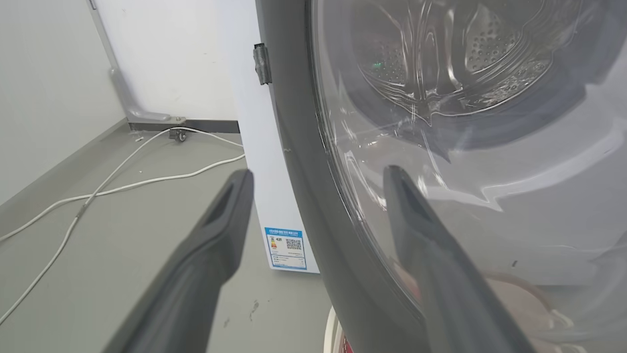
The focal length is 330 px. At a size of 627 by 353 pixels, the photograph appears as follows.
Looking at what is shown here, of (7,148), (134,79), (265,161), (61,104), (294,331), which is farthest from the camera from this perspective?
(134,79)

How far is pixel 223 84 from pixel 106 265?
0.625 meters

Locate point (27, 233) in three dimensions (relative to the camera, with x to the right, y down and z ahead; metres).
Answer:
(-0.741, 0.148, 0.874)

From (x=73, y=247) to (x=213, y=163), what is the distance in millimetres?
414

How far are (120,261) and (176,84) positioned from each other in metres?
0.625

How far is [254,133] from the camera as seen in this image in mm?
475

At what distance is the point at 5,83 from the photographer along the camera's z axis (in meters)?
0.796

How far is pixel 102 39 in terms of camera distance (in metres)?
1.054

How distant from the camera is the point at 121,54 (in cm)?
109.4

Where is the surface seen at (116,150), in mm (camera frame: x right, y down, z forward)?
(-694, -92, 1176)

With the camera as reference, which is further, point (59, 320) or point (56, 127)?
point (56, 127)

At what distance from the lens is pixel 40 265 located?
0.781 meters

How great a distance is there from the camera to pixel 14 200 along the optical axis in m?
0.866

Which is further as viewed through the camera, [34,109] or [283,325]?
[34,109]

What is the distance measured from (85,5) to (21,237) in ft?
2.255

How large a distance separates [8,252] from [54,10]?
25.47 inches

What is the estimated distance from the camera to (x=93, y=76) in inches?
41.22

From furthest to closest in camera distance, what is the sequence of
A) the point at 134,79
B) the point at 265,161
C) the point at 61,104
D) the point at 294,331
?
the point at 134,79
the point at 61,104
the point at 294,331
the point at 265,161

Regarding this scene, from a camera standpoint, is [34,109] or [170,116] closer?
[34,109]

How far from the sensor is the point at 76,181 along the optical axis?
1.038 meters

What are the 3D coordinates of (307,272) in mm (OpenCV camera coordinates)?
(-12, 188, 659)

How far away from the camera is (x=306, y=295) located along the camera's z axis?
0.649 meters

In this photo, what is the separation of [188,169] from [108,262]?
36.5 centimetres
